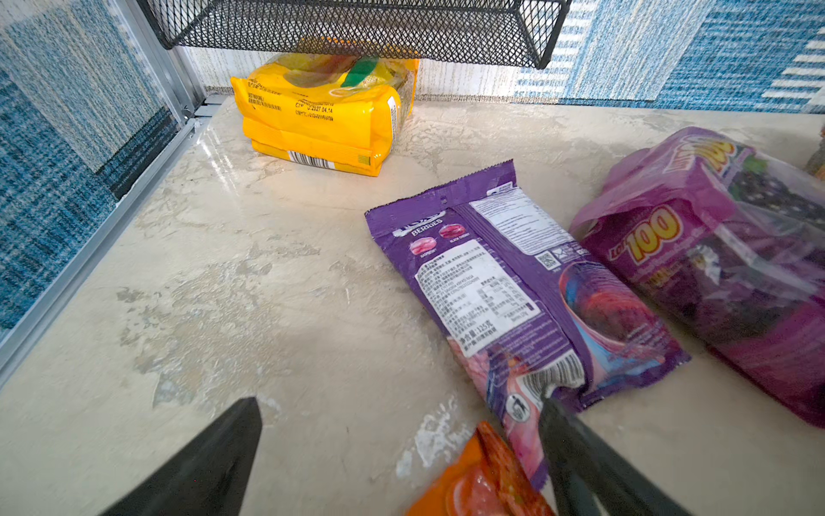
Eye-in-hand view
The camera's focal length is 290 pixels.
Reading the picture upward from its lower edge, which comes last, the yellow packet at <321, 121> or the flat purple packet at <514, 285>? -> The yellow packet
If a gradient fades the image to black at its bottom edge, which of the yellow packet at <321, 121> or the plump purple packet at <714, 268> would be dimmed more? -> The plump purple packet
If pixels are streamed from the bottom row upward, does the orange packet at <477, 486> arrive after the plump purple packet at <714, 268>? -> No
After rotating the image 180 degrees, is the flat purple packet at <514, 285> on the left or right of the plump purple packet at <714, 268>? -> Right
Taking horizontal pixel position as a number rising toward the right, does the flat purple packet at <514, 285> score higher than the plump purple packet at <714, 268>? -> No
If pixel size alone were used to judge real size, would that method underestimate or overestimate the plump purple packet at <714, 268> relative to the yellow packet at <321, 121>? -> Overestimate
